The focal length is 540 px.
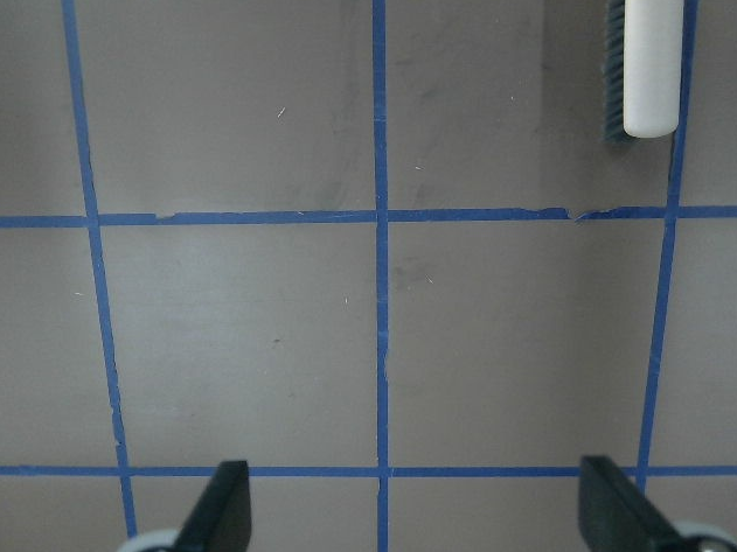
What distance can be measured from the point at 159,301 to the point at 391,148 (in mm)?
241

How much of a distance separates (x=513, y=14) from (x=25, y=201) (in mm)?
428

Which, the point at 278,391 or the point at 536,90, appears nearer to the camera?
the point at 536,90

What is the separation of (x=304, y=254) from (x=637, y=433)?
342 mm

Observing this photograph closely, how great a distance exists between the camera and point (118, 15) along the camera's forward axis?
1.393 feet

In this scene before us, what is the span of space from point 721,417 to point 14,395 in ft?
2.122

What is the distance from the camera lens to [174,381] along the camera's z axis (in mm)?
494

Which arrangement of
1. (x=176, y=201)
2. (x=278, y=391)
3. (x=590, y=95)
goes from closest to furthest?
(x=590, y=95), (x=176, y=201), (x=278, y=391)

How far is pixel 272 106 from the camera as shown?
0.437 m

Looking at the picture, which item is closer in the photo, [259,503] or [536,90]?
[536,90]

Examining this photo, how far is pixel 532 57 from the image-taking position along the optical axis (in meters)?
0.422

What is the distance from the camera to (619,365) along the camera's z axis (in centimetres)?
47.7

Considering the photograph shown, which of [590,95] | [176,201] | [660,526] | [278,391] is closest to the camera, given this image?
[660,526]

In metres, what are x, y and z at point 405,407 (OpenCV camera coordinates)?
(0.034, 0.120, 0.493)

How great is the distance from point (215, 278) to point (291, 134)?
0.139 metres

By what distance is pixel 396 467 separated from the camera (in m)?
0.507

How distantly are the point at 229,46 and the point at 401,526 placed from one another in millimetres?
456

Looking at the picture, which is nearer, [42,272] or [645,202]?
[645,202]

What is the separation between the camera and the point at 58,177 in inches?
17.90

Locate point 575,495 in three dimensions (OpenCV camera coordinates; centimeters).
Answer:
(19.4, 20.7, 50.8)

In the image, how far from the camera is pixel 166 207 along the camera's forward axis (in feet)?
1.502

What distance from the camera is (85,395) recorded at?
500 mm

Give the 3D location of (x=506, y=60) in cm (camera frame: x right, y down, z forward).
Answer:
(10.8, -16.9, 42.3)
